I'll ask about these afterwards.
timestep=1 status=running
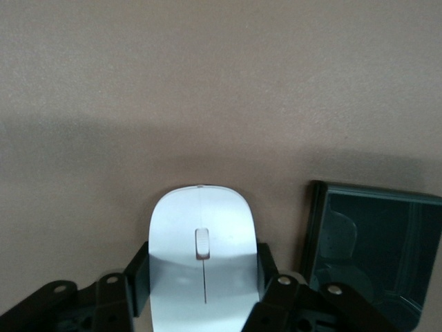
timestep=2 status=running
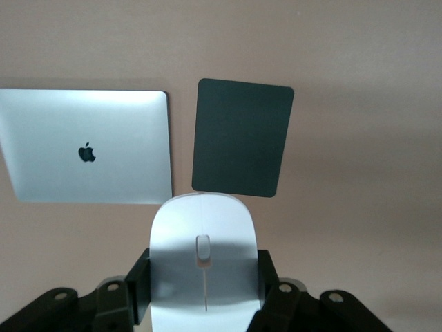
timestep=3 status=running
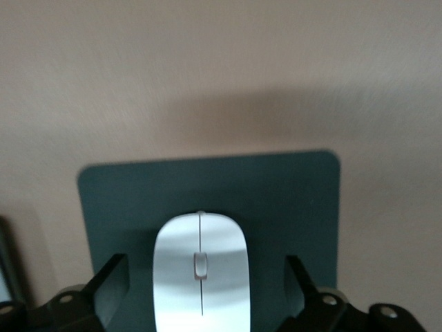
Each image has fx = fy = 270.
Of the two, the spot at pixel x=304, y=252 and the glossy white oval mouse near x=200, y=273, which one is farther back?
the spot at pixel x=304, y=252
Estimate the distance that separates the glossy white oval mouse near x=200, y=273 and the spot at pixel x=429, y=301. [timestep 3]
0.167 meters
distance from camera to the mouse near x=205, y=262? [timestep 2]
0.140 meters
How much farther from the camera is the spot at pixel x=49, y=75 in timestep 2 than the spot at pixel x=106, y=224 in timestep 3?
0.274 meters
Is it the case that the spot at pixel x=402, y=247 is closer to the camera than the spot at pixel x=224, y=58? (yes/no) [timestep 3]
no
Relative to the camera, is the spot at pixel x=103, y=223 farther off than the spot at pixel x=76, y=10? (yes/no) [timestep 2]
yes
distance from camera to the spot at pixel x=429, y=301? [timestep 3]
0.189 meters
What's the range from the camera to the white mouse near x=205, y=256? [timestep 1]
0.140 meters
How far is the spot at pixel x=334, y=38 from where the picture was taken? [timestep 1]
0.143 meters
